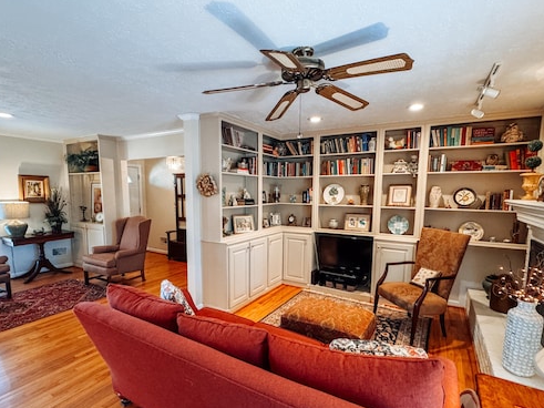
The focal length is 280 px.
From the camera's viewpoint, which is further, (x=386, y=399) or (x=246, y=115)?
(x=246, y=115)

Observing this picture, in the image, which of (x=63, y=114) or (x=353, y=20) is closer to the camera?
(x=353, y=20)

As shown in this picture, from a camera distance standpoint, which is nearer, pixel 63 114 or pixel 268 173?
pixel 63 114

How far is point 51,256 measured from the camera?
16.3ft

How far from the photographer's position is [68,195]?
521 centimetres

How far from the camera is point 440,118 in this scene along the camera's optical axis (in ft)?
11.1

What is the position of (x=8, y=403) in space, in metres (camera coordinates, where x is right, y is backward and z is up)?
(-1.82, -1.82, -1.38)

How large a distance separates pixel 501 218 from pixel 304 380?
11.6 ft

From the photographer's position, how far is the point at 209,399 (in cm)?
115

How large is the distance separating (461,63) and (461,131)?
5.69ft

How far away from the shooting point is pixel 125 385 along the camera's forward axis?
66.3 inches

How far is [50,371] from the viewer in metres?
2.14

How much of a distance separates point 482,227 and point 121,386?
160 inches

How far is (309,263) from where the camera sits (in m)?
4.14

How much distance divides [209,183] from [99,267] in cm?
230

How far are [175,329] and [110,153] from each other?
14.0 feet

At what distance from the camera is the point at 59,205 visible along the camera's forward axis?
5066 mm

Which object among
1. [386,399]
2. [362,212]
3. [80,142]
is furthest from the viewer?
[80,142]

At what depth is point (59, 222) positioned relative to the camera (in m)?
4.91

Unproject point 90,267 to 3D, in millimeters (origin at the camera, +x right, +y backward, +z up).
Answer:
(-2739, -4143, -981)

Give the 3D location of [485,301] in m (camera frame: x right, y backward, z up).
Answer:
(2.18, -2.77, -1.00)

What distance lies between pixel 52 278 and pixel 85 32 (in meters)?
4.43

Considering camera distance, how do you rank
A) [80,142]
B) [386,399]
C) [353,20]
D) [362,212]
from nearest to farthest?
1. [386,399]
2. [353,20]
3. [362,212]
4. [80,142]
